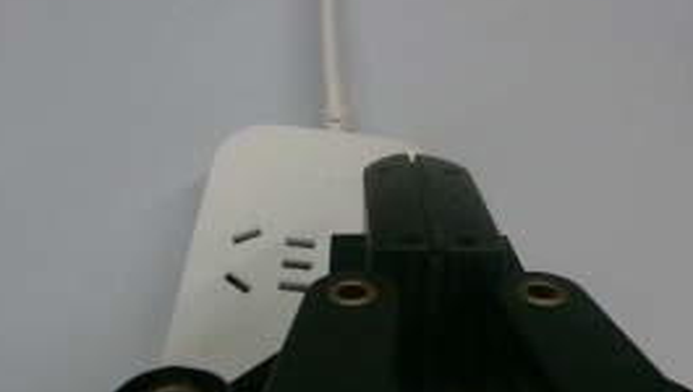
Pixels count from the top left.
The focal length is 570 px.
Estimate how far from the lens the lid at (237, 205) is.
I can't see the lid here.

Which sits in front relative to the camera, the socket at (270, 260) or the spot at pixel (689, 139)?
The socket at (270, 260).

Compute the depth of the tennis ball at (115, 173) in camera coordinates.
I can't answer that: there isn't a tennis ball in the photo.

